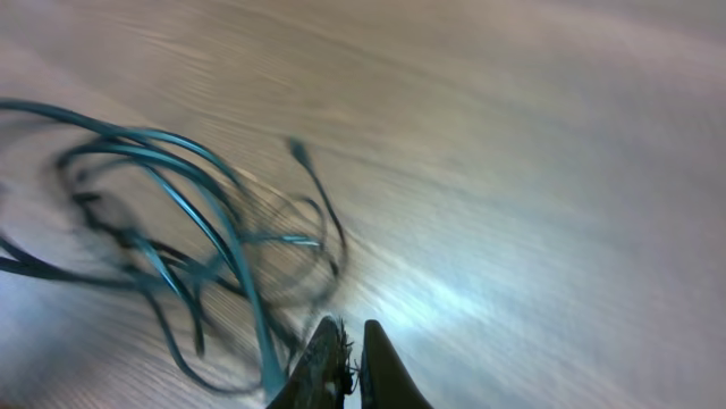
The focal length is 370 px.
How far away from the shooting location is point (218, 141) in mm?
460

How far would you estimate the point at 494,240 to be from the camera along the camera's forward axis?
0.360m

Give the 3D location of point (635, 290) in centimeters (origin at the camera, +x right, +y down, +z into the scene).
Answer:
(24.4, 7.8, 32.3)

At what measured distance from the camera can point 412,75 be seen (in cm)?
44.0

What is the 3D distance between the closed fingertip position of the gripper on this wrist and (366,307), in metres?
0.275

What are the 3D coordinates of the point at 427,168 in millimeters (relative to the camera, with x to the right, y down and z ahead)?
(72, -36, 397)

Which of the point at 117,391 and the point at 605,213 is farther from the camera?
the point at 117,391

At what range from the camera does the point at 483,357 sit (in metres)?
0.328

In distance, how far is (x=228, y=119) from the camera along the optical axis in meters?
0.468

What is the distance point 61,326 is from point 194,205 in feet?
0.663

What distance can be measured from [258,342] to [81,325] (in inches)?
8.52

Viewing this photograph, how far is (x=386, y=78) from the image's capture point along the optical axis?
445mm

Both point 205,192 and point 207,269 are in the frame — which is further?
point 205,192

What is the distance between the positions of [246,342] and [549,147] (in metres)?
0.369

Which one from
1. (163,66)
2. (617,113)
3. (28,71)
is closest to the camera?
(617,113)

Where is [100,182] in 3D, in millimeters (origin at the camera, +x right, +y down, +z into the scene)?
(-334, -26, 471)

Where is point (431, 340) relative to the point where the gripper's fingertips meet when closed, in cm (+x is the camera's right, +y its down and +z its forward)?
(6.6, 9.3, 24.6)

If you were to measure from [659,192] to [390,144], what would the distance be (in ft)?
0.867

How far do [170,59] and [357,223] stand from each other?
0.375m

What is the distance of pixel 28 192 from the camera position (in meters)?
0.491

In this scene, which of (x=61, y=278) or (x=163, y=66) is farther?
(x=163, y=66)

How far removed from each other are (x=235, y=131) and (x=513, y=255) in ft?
1.150

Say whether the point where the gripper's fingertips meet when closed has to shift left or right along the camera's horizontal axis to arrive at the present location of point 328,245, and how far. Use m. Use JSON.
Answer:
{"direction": "left", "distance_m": 0.033}

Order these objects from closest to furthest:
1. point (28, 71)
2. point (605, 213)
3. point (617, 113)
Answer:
point (605, 213)
point (617, 113)
point (28, 71)

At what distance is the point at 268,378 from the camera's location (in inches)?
14.01

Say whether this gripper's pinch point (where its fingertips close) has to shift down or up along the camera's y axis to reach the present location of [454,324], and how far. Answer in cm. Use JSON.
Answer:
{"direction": "down", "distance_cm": 7.8}

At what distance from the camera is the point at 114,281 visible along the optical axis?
422 mm
